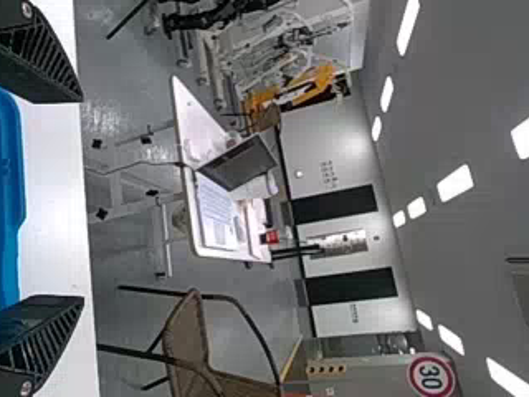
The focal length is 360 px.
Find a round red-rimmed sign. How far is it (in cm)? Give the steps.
Location: (432, 376)
Edge pixels: (409, 374), (455, 374)
Apparent size = 455 − 409 = 46 px
Real size ≈ 46.4 cm
Distance = focal length × real size / apparent size = 360 × 46.4 / 46 = 363.1 cm
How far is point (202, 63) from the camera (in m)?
4.050
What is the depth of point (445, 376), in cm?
382.4
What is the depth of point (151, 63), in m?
2.828
